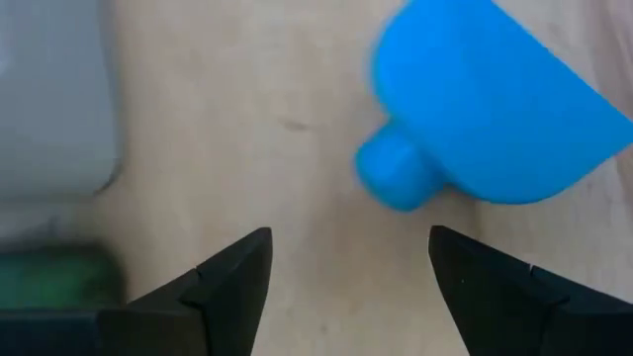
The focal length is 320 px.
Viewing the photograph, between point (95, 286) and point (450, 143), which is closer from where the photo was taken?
point (450, 143)

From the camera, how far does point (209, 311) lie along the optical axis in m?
0.060

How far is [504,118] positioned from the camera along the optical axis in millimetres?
83

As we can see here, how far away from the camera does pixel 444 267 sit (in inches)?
3.74

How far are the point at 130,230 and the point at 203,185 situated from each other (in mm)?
50

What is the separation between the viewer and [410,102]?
9.0cm

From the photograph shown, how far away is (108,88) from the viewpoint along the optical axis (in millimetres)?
156

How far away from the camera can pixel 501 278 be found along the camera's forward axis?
6.9 centimetres

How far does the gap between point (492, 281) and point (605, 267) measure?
0.069m

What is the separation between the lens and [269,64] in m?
0.143

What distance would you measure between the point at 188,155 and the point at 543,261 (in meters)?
0.155

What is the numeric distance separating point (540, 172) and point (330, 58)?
0.295ft

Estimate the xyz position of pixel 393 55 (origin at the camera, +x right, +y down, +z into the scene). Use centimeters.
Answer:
(2.1, -3.6, 9.2)

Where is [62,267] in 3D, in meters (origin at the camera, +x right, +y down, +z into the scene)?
(-0.122, 0.041, 0.151)

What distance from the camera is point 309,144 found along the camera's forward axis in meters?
0.138

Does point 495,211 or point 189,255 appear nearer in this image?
point 495,211

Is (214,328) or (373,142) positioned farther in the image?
(373,142)

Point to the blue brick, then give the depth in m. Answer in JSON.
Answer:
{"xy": [495, 109], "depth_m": 0.083}
